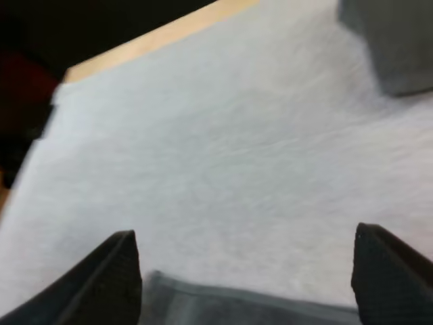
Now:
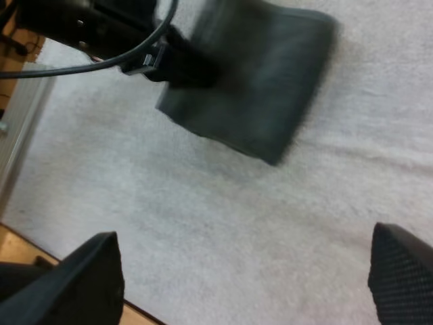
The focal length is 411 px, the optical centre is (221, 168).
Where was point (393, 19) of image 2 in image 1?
[338, 269]
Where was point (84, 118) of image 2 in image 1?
out of view
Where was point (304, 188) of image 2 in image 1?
out of view
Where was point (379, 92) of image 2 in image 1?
out of view
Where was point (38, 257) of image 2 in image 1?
out of view
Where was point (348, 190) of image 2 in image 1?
out of view
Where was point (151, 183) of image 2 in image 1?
out of view
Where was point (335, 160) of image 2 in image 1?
out of view
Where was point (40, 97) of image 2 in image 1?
out of view
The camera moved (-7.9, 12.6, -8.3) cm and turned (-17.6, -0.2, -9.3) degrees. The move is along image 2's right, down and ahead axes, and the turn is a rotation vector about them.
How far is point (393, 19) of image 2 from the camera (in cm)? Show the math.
Same point in image 1: (338, 269)
Lens distortion: small
With the camera's turn undone = (338, 269) rotated by (17.6, 0.2, 9.3) degrees = (328, 158)
Disparity in y = 158 - 19 = 139 px
Pixels from centre = 158 - 168 = -10 px
Depth = (focal length * move down - pixels from centre * move ahead) / disparity = (411 * 12.6 - (-10) * (-8.3)) / 139 = (5178.6 - 83) / 139 = 5095.6 / 139 = 36.7 cm
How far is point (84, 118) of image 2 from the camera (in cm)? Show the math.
Same point in image 1: out of view, so can't triangulate
Depth by eye ≈ 59.5 cm
